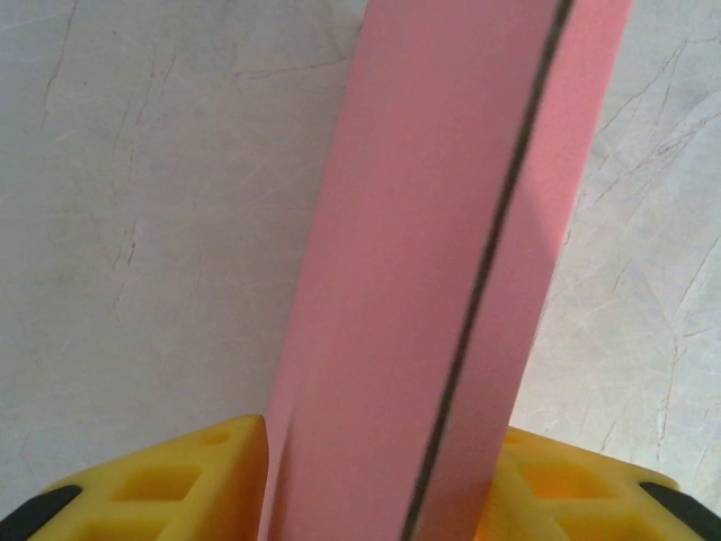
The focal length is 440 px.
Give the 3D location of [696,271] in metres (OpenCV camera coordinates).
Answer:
(0.170, 0.000, 0.217)

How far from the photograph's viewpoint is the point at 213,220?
176 mm

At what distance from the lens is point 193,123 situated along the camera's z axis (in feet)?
0.557

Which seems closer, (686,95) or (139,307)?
(139,307)

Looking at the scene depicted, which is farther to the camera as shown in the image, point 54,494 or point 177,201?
point 177,201

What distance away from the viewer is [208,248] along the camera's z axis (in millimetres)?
177

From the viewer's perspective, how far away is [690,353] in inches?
8.79

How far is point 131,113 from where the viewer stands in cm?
16.6

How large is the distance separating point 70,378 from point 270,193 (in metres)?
0.109

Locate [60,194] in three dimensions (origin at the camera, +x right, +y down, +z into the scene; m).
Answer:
(-0.111, -0.029, 0.165)

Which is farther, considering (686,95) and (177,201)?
(686,95)

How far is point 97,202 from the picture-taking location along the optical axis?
6.60 inches

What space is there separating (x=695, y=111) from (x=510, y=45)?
20.9 centimetres

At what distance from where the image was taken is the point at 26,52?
0.157 metres

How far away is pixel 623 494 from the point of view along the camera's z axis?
0.060m

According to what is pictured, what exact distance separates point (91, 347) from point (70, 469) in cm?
5.2

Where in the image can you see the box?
(451,225)

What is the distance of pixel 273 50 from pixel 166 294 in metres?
0.105
